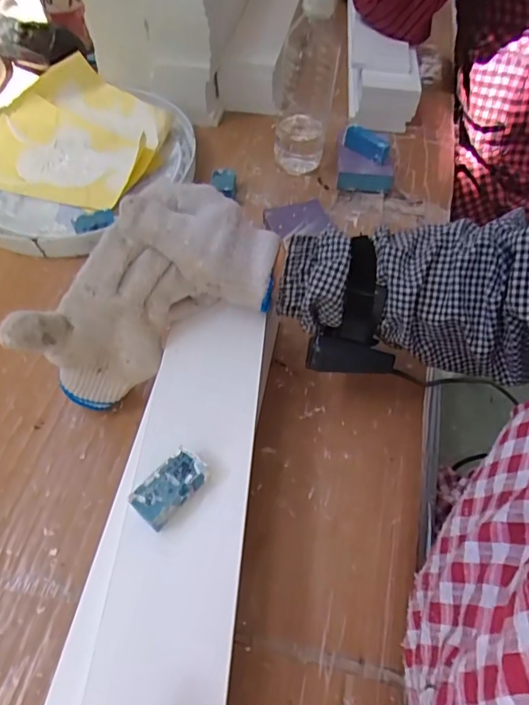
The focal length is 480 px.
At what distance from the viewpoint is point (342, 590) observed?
374 mm

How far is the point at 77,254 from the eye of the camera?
573 mm

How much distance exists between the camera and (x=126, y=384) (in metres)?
0.418

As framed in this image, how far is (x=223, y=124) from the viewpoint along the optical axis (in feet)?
2.351

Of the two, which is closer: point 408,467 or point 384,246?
point 384,246

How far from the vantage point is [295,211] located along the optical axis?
1.876ft

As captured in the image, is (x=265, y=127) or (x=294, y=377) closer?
(x=294, y=377)

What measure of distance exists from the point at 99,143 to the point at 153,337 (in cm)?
40.3

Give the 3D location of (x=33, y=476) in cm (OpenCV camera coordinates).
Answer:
(-20.4, 11.0, 43.2)

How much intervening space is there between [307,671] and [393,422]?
0.703 ft

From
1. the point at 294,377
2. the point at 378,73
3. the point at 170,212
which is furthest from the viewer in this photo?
the point at 378,73

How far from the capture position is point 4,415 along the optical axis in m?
0.463

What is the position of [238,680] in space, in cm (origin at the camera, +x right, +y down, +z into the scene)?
(-1.9, 23.5, 34.5)

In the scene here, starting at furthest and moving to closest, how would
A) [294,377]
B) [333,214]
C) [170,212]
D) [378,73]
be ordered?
1. [378,73]
2. [333,214]
3. [294,377]
4. [170,212]

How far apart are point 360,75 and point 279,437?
55.0cm

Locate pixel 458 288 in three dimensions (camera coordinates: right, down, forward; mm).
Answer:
(140, -46, 344)

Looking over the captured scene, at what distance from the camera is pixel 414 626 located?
305 mm

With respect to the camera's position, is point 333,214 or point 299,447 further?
point 333,214

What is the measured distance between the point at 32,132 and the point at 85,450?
0.478m

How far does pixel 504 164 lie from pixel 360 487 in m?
0.648

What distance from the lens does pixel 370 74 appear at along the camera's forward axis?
0.691 m

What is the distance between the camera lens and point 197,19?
608 mm

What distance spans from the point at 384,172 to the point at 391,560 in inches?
18.47
